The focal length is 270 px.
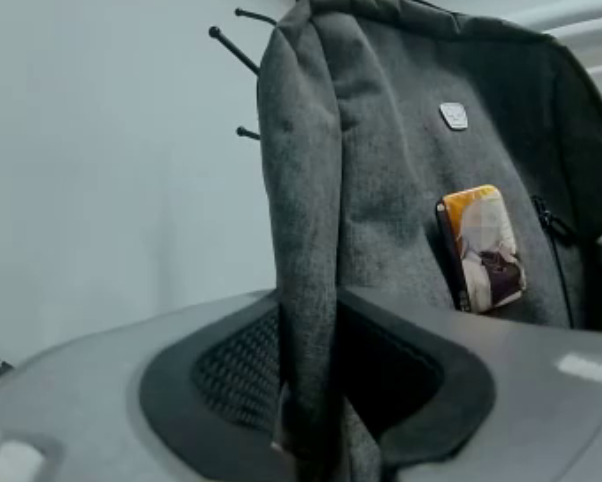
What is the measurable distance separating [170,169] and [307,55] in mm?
1036

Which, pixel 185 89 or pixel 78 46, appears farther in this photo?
pixel 185 89

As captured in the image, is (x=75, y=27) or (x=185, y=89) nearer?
(x=75, y=27)

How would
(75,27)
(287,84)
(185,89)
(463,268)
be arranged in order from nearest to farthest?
(287,84), (463,268), (75,27), (185,89)

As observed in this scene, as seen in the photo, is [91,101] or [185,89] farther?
[185,89]

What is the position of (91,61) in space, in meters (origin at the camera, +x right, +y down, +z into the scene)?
(-0.774, -0.581, 0.666)

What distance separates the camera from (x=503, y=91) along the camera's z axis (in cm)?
14.8

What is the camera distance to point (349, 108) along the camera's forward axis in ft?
0.396

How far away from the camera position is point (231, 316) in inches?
3.50

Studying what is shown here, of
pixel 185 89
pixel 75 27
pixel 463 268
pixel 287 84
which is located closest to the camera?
pixel 287 84

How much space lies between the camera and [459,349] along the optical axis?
0.064 metres

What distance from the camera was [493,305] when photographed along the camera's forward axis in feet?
0.430

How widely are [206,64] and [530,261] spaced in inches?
52.72

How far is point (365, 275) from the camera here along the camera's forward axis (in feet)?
0.390

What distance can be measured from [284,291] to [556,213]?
0.199 m

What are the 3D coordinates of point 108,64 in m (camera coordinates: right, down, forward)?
(-0.732, -0.595, 0.718)

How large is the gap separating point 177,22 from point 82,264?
1.070m

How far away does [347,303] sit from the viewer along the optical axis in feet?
0.318

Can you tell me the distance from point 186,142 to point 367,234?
1106mm

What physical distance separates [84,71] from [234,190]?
2.620 feet

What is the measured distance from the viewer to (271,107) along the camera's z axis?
105mm

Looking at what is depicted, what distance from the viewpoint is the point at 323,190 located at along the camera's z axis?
0.346ft

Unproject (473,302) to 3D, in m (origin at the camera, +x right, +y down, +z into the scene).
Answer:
(0.089, 0.037, 0.131)
